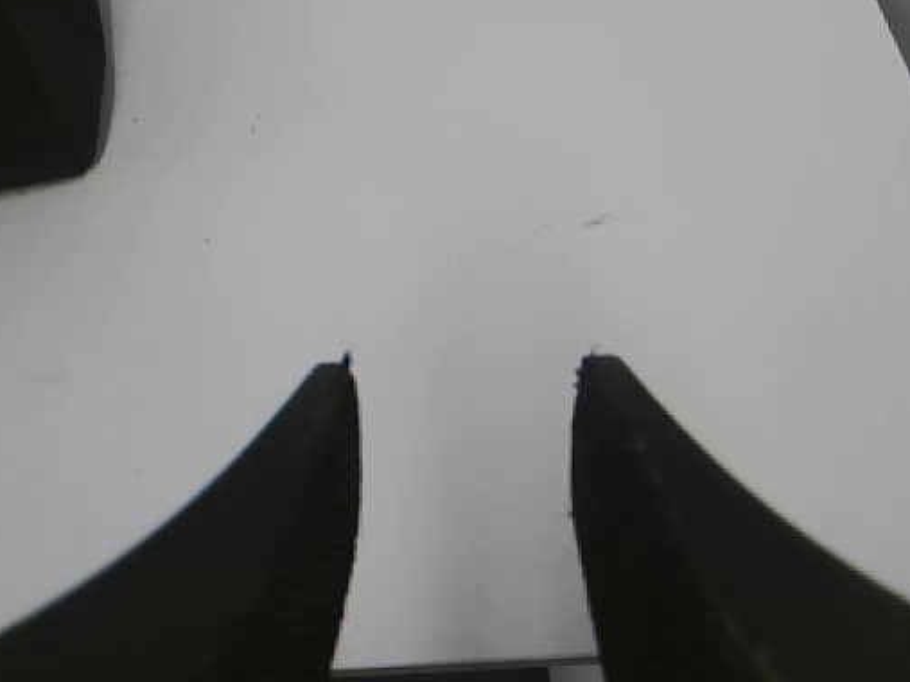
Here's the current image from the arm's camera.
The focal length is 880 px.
How should I move, left or right, to get my gripper in line with the black fabric at (2, 40)?
left
What's the approach-axis offset to the black fabric at (2, 40) from the fingertips (centimeters)? Leave out the unit.
26.2
